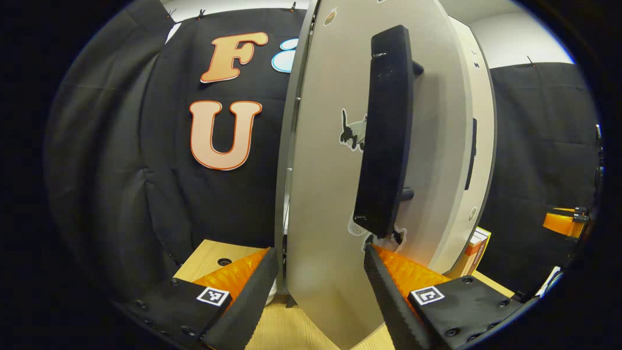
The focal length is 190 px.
Tell me if point (170, 143) is nearer to the camera than 100 centimetres. True or false? -> true
Please estimate how far point (284, 297) lies from point (213, 193). Write numbers in words. -> fifty-five centimetres
What's the camera depth reading for point (165, 144)? Write numbers in words. -> sixty-four centimetres
Need the farther of point (213, 193) and point (284, 297) from the camera. -> point (213, 193)
What's the camera's distance to point (250, 212)? Write numbers in words. -> seventy-eight centimetres
For this image, determine the depth of point (204, 262). Write numbers in words. -> fifty-six centimetres
Would you say point (239, 137) sits under 38 centimetres away from the camera? True or false? -> false
Judging from the image, how far is point (165, 144) from point (239, 137)? Write numbers in words. -> thirty-seven centimetres
